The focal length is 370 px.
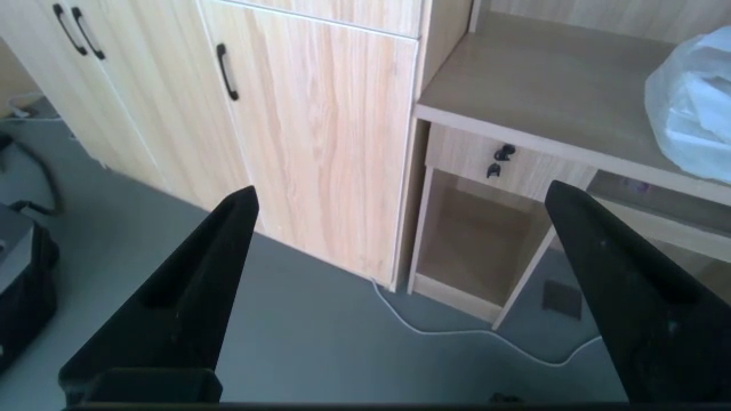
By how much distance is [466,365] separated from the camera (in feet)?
3.33

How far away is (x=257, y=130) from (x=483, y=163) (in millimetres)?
501

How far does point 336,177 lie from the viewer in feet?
2.79

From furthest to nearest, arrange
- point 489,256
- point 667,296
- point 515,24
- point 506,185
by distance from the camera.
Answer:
point 489,256 > point 515,24 > point 506,185 > point 667,296

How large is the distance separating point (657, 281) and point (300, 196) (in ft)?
2.95

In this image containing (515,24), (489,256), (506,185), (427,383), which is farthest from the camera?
(489,256)

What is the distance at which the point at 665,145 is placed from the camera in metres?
0.55

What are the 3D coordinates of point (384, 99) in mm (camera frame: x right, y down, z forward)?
(34, -201, 661)

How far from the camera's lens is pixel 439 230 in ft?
3.72

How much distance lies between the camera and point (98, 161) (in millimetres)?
1413

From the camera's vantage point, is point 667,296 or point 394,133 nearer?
point 667,296

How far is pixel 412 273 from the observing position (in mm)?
1042

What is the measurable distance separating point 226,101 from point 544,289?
1.03 metres

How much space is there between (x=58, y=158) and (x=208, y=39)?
3.646 ft

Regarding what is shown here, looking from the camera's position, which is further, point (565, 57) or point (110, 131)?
point (110, 131)

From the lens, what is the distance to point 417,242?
3.064ft

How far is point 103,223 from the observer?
49.14 inches

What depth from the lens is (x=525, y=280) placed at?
2.847 feet

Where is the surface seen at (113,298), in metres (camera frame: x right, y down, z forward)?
(-0.739, 0.250, 1.092)

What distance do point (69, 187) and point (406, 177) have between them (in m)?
1.28

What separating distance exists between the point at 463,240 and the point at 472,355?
12.73 inches

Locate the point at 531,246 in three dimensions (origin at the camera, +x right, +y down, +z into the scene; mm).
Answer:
(385, 76, 865)
